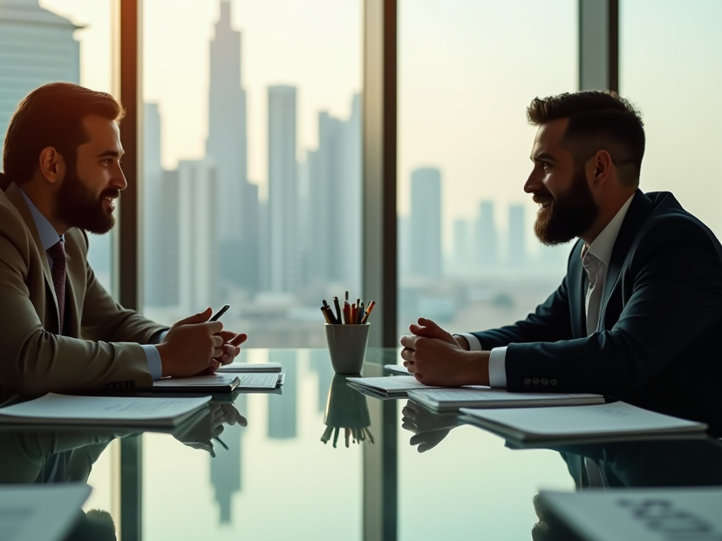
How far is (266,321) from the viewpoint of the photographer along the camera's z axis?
10.2ft

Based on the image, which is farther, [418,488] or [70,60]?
[70,60]

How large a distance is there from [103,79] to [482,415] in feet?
7.67

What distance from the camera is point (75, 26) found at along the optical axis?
2901mm

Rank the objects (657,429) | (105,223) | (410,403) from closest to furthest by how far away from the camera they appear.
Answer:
(657,429)
(410,403)
(105,223)

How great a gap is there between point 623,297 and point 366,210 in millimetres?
1618

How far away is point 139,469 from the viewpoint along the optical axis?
856 millimetres

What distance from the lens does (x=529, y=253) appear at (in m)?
3.32

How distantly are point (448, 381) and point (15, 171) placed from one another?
1193mm

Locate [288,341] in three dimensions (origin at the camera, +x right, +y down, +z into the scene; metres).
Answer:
(-0.30, 0.29, 3.10)

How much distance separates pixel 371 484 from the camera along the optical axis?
0.84m

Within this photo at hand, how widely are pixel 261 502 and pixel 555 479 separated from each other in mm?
310

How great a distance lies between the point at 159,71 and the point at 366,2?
89 cm

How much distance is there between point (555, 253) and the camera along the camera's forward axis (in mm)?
3347

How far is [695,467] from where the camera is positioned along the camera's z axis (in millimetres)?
848

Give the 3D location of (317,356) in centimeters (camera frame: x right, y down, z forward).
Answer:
(-12, 23, 207)

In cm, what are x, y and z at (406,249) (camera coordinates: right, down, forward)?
(19, -9, 310)

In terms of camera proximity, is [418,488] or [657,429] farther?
[657,429]

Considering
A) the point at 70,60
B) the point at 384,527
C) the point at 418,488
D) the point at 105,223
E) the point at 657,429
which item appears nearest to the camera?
the point at 384,527

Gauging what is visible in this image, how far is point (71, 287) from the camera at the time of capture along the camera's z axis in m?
1.87

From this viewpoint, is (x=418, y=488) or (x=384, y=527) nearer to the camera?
(x=384, y=527)

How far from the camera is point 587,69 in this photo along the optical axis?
10.8 feet

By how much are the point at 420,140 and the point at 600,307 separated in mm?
1444
